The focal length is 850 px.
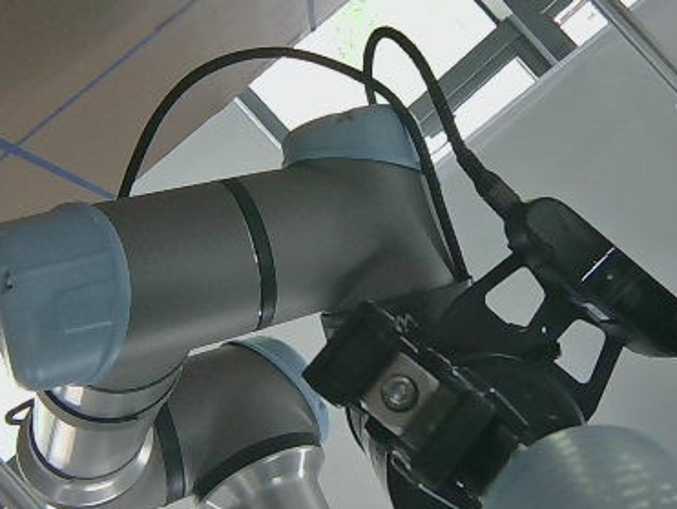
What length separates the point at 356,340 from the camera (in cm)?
26.4

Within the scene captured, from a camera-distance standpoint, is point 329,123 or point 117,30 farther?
point 117,30

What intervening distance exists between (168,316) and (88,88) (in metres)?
0.611

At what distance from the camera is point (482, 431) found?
249mm

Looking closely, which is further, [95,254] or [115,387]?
[115,387]

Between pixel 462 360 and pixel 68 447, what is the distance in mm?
246

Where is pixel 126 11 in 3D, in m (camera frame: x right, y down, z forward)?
(-0.205, -0.237, 0.844)

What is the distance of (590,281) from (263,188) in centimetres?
16.1

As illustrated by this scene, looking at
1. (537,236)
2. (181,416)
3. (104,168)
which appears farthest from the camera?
(104,168)

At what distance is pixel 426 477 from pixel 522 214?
0.469 feet

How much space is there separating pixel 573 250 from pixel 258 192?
152 millimetres

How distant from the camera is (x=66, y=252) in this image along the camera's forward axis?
362mm

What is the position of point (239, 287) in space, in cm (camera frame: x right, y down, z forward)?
(-4.4, 1.5, 39.4)

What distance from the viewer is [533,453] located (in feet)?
0.606

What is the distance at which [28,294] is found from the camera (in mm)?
356

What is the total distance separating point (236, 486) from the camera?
593 millimetres

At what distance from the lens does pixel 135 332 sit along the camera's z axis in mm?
381

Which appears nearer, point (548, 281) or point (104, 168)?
point (548, 281)

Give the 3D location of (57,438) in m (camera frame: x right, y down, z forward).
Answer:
(-0.149, 0.098, 0.475)

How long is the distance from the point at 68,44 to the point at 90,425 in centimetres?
47.3

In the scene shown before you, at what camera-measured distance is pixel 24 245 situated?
359 millimetres

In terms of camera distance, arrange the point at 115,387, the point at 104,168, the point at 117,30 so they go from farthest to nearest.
the point at 104,168 > the point at 117,30 > the point at 115,387

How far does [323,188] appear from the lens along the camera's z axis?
42.0cm
